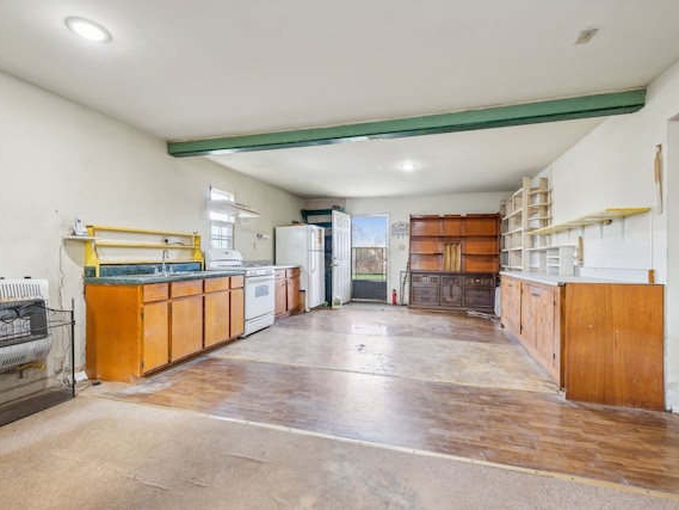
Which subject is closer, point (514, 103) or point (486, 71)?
point (486, 71)

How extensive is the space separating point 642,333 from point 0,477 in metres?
4.33

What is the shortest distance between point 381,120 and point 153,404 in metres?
3.40

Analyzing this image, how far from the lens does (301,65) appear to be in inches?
94.9

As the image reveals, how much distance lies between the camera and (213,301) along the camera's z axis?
3.90 m

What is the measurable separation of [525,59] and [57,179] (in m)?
4.06

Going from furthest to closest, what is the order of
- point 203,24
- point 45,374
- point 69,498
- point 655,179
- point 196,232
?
point 196,232 → point 45,374 → point 655,179 → point 203,24 → point 69,498

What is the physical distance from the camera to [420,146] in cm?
413

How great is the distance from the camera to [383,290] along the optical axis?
8.04 m

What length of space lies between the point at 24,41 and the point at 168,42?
97 cm

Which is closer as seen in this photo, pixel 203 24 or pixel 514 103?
pixel 203 24

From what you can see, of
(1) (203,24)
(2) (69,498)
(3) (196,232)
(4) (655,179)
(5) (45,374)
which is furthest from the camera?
(3) (196,232)

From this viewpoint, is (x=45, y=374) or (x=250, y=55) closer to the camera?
(x=250, y=55)

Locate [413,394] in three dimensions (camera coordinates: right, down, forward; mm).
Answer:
(645, 1215, 2715)

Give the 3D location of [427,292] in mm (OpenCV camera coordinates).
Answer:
(2030, 850, 7157)

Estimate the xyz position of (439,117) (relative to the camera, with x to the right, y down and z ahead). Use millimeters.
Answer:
(1017, -1390, 3155)

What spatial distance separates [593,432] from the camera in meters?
2.10

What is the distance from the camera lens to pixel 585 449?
6.29 ft

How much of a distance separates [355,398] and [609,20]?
314 centimetres

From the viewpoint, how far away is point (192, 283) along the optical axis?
3.59 m

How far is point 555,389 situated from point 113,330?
13.5 ft

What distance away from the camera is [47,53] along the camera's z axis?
229cm

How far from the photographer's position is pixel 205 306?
378 cm
